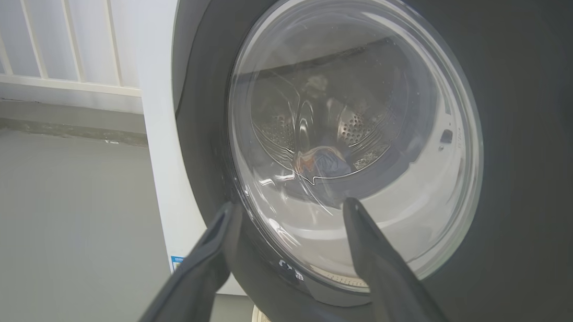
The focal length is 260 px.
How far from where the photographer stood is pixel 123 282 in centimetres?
60.6

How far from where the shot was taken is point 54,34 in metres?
0.948

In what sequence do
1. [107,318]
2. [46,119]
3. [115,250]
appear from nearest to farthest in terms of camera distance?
[107,318] → [115,250] → [46,119]

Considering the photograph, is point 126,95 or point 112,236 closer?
point 112,236

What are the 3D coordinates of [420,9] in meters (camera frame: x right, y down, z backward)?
(0.158, -0.180, -0.290)

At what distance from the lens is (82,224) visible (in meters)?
0.746

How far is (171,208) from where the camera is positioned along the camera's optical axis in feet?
1.542

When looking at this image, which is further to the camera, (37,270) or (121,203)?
(121,203)

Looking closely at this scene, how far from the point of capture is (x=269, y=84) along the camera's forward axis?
0.387 meters

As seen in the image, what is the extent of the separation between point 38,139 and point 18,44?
39.4 centimetres

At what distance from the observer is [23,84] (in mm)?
1062

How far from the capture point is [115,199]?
2.771 feet

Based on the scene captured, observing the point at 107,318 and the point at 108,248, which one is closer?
the point at 107,318

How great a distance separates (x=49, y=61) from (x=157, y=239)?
882mm

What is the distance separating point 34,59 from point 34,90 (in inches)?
7.08

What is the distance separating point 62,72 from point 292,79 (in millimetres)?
1123

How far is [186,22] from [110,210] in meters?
0.726

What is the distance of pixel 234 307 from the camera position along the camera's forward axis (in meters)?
0.578

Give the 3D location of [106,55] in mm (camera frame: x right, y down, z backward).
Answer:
(-686, -404, -985)

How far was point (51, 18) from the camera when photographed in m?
0.920

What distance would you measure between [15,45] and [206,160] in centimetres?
118.6

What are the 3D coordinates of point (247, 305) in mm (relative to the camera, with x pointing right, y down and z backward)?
(-88, 327, -581)

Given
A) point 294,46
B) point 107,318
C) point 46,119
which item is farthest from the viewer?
point 46,119
